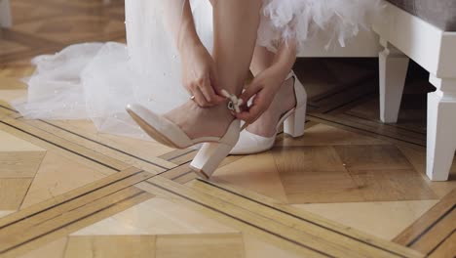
Could you estimate how far the spot at pixel (300, 101) is from the camera, in feet? Leave out the unit. 7
Please compare the second white shoe @ (287, 120) and the white high heel shoe @ (184, 141) and say which is nearer to the camera. white high heel shoe
The spot at pixel (150, 66) closer than 4 ft to the lens? No.
Need depth of the spot at pixel (323, 150) from the camera. Report lengths in feet. Leave out the unit. 7
How far away does the spot at pixel (326, 21) sit from the point where this was shot, in feet? Leave out the unit. 7
